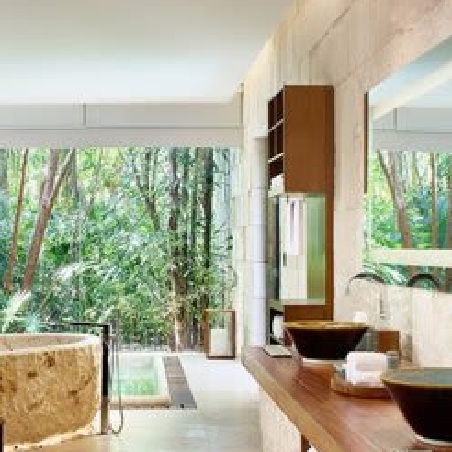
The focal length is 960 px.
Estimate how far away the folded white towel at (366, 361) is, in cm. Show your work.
Edge pixels: (345, 361), (388, 362)
True span ≈ 13.9 cm
Span in pixels = √((388 − 345)² + (362 − 361)²) = 43 px
Distance = focal length × true span ÷ span in pixels = 960 × 13.9 ÷ 43 = 310.3 cm
